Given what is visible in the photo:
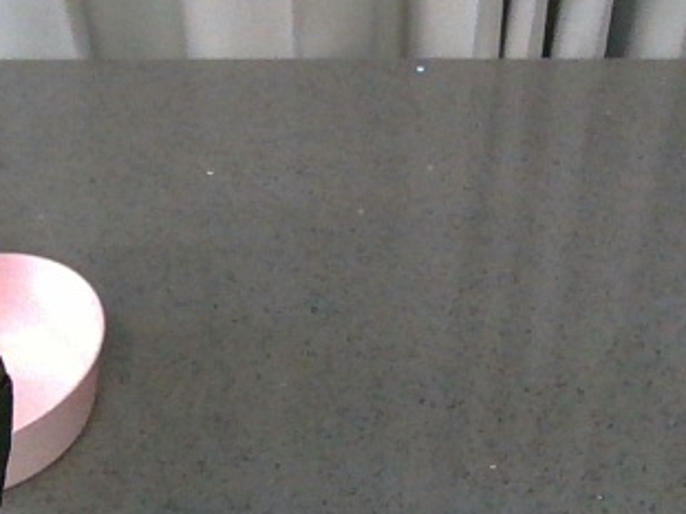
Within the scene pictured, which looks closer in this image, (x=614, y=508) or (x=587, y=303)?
(x=614, y=508)

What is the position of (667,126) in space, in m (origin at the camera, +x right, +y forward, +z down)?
(0.236, 0.645, -0.096)

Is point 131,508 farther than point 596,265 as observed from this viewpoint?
No

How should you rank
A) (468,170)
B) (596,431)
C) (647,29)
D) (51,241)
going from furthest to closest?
(647,29), (468,170), (51,241), (596,431)

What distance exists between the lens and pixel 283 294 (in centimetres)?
48.6

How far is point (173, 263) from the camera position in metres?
0.51

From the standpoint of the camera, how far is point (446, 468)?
396 millimetres

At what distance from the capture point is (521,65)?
28.78 inches

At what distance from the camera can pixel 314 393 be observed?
0.43 m

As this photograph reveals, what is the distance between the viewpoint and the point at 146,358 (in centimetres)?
44.3

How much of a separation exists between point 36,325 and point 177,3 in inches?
14.57

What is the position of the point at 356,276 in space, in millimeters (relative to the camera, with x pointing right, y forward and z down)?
(7, 498, 10)

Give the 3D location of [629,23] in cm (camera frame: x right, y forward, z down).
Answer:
(23.3, 71.0, -19.0)

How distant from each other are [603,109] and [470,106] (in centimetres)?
10.0

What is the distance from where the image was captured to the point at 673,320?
47.6 cm

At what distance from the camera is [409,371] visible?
44.1cm

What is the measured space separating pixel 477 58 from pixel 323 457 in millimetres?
440

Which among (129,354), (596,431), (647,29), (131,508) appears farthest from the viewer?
(647,29)

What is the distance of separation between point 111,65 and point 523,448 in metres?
0.49

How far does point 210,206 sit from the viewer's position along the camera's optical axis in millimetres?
552

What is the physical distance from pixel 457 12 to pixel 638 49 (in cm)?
15.8

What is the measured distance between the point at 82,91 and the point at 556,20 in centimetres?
38.5

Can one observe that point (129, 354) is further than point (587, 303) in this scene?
No
